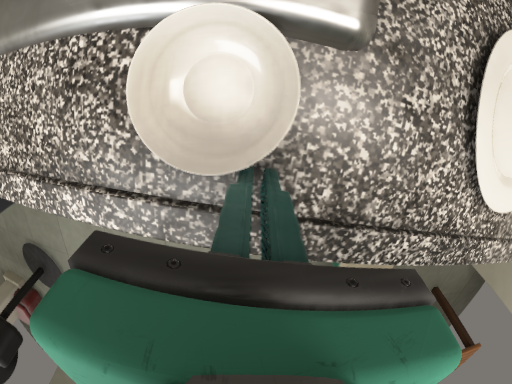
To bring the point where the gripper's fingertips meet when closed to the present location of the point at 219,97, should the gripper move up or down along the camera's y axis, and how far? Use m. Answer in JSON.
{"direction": "up", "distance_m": 0.067}

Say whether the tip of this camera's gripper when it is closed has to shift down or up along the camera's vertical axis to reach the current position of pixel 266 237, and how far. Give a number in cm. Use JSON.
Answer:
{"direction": "down", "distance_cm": 3.4}

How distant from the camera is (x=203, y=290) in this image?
0.206 feet

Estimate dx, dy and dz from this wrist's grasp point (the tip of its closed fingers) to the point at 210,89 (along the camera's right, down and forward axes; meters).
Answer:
(-0.038, -0.073, -0.024)

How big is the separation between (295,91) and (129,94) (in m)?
0.12

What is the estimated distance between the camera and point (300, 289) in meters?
0.07

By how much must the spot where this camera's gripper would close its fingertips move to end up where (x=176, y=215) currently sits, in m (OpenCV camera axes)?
(-0.079, 0.034, 0.022)

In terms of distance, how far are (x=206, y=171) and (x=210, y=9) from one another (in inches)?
4.50

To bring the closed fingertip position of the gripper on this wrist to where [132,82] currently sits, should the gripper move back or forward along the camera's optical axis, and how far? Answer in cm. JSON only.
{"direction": "back", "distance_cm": 6.4}

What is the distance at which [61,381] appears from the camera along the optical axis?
233.4 cm

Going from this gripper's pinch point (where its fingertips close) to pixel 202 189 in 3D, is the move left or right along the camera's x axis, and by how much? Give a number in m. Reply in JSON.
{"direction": "left", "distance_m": 0.052}

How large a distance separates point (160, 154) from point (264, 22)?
115 mm

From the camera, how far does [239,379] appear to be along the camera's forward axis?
0.04m

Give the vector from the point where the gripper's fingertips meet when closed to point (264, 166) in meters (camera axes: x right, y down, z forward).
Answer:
(0.007, -0.012, 0.011)

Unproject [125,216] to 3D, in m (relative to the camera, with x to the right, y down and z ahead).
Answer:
(-0.139, 0.026, 0.232)

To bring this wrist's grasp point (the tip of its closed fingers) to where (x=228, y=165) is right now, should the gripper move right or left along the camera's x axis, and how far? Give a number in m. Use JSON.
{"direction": "left", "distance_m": 0.021}

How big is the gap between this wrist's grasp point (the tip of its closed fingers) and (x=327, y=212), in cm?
8.4

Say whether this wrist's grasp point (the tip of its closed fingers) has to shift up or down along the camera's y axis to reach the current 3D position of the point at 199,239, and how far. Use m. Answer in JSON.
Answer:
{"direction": "down", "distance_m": 0.059}

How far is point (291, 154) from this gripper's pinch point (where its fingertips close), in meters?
0.04

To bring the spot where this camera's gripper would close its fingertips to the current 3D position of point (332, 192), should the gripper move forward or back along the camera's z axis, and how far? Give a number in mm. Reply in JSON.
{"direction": "forward", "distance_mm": 21}
